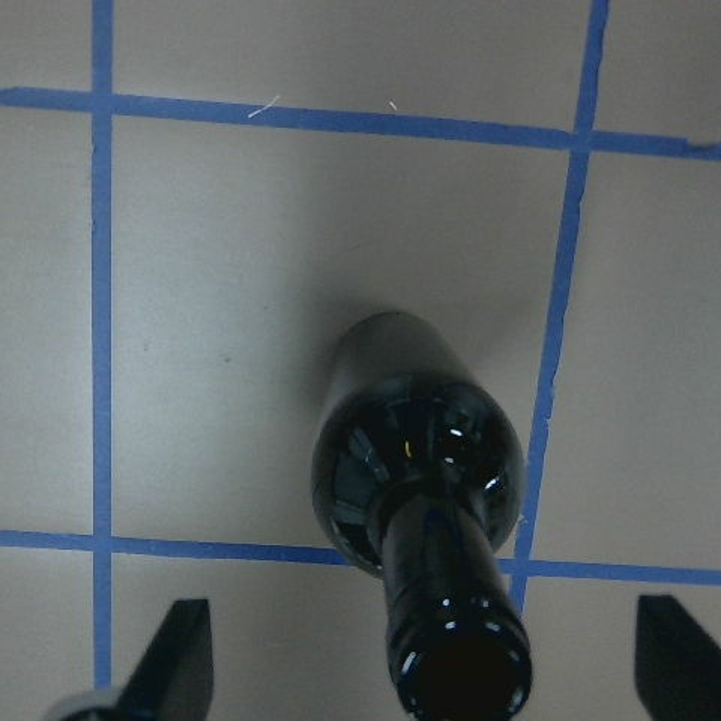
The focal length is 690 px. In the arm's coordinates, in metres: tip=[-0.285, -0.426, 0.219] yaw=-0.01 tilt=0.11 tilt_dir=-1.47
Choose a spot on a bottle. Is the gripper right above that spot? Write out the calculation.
Bottle: at (418, 469)
Where the gripper would land: (418, 612)
Error right in the picture ~ 0.004 m
Error up in the picture ~ 0.016 m
Picture right, in the arm's axes = (cos(yaw), sin(yaw)) = (cos(-0.01), sin(-0.01)) = (1.000, -0.010)
Picture up, in the arm's axes = (-sin(yaw), cos(yaw)) = (0.010, 1.000)
Move = error right * picture right + error up * picture up = 0.004 * (1.000, -0.010) + 0.016 * (0.010, 1.000) = (0.004, 0.016) m
Target = tip + move = (-0.285, -0.426) + (0.004, 0.016) = (-0.281, -0.410) m
Distance to move = sqrt(0.004**2 + 0.016**2) = 0.016 m
Lined up (within 0.02 m)? 0.016 < 0.02, so yes
